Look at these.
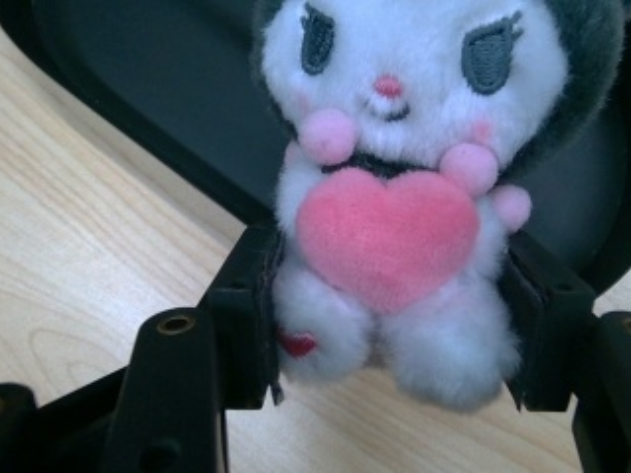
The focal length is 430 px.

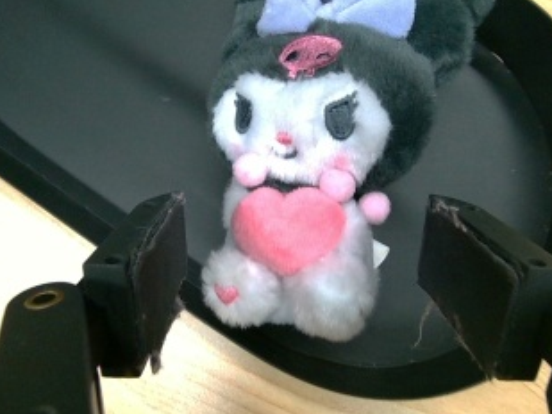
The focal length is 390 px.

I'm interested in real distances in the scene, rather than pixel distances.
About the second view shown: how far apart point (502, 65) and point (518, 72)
approximately 0.7 cm
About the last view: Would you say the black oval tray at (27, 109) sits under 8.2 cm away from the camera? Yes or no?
no
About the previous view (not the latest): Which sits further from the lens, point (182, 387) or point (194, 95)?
point (194, 95)
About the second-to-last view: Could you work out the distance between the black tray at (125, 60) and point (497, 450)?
approximately 23.1 cm
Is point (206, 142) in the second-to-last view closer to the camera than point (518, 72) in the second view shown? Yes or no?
no
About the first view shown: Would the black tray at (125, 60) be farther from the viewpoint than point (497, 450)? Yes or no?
yes
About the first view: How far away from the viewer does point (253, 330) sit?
approximately 7.5 cm
